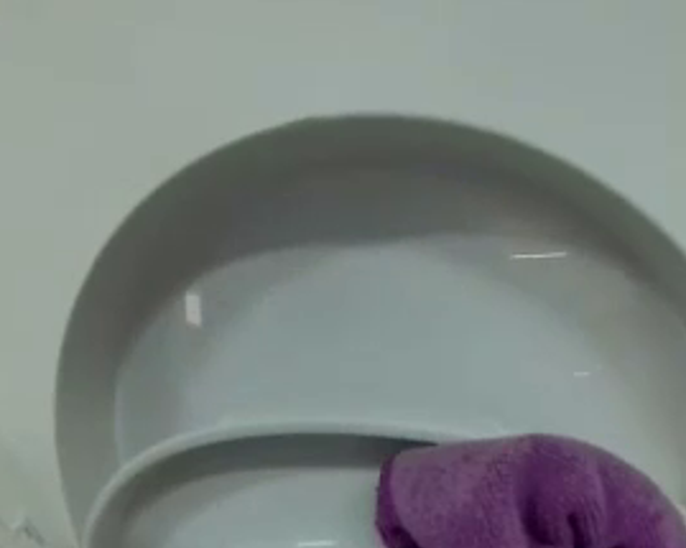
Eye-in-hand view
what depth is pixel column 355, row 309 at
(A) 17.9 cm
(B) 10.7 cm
A

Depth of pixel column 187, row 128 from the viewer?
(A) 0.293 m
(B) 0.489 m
B

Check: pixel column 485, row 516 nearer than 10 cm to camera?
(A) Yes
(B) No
A

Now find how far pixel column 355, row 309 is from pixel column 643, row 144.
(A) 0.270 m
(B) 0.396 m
B

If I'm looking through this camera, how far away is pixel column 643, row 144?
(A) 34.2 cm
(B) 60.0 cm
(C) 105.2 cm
A

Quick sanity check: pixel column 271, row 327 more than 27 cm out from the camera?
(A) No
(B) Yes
A

